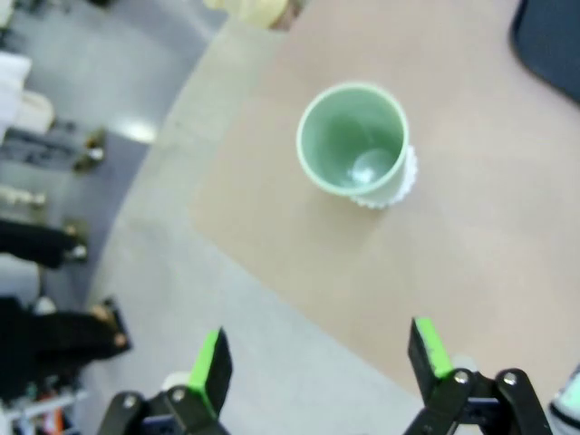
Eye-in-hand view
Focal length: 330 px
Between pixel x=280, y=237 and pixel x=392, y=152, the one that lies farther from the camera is pixel x=280, y=237.
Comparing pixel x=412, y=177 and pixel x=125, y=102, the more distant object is pixel x=125, y=102.
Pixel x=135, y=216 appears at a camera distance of 5.6 ft.
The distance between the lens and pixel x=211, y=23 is 5.1 ft.
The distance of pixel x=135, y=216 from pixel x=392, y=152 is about 5.4 ft.
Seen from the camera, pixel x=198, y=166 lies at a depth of 5.1 ft.
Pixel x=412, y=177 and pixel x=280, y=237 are 0.6 ft apart.
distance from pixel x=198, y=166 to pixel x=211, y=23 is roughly 2.7 ft
